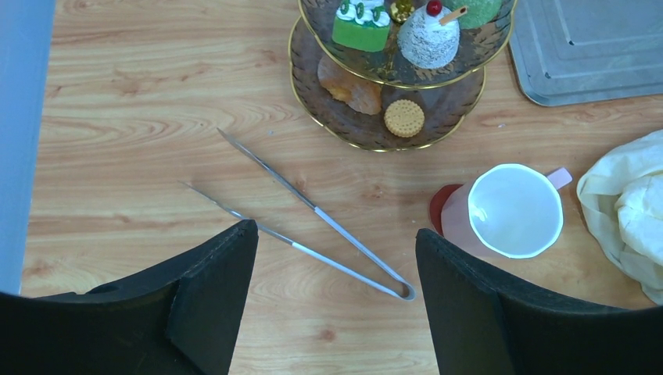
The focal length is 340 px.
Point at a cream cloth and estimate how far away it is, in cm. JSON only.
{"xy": [620, 185], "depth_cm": 36.4}
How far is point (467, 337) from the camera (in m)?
0.089
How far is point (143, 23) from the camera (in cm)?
44.7
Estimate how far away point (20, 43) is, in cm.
42.6
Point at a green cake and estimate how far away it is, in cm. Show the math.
Pixel: (362, 21)
Edges: (334, 19), (389, 28)
Span in the image = sqrt((389 - 334)^2 + (28 - 19)^2) = 56 px
Physical span: about 4.8 cm
Distance = focal length * physical span / span in the image = 340 * 4.8 / 56 = 29.1 cm
